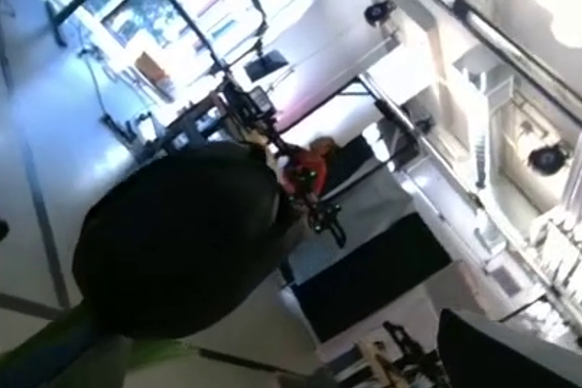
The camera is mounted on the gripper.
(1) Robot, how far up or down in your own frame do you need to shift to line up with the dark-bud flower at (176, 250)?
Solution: Up: 2.5 cm.
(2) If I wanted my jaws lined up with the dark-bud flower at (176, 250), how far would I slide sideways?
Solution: Left: 2.5 cm.
